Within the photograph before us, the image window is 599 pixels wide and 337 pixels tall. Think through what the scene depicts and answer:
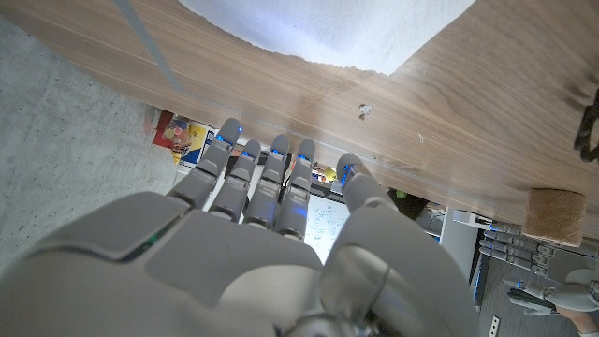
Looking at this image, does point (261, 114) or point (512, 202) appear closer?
point (261, 114)

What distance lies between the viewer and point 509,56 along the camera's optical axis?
0.134m

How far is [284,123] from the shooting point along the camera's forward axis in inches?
15.98

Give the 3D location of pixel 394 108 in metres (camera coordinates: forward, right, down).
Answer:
(0.235, 0.112, -0.068)

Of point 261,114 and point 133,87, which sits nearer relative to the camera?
point 261,114

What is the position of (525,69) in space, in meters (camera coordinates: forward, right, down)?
(0.140, 0.156, -0.065)

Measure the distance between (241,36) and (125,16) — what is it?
0.128 m

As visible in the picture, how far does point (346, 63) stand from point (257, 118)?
0.896 feet

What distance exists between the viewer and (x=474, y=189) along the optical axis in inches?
18.99

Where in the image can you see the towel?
(318, 27)

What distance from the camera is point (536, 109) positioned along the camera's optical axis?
173 mm

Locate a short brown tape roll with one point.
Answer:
(552, 217)

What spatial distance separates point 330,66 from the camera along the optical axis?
0.646 ft

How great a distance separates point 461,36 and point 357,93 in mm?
103

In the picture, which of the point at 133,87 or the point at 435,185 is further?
the point at 435,185

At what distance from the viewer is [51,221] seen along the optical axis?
1.580 ft

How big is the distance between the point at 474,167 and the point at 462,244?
223.1cm

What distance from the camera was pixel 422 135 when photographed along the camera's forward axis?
281mm

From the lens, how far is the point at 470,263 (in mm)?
2043
